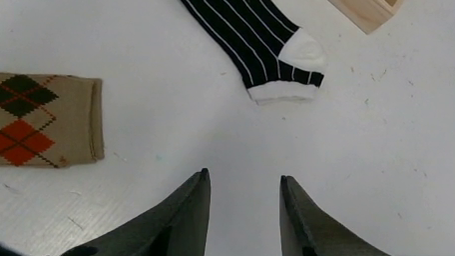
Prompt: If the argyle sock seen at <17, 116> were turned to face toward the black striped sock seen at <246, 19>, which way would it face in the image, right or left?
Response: right

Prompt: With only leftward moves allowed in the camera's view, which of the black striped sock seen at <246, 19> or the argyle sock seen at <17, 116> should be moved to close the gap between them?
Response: the black striped sock

